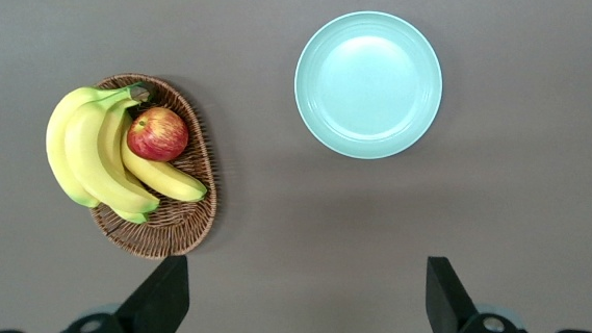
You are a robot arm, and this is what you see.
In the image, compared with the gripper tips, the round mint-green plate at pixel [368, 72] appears higher.
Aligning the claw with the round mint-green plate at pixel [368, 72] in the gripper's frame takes 2.3 inches right and 3.3 inches up.
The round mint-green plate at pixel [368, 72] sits 16.2 inches from the gripper's fingertips.
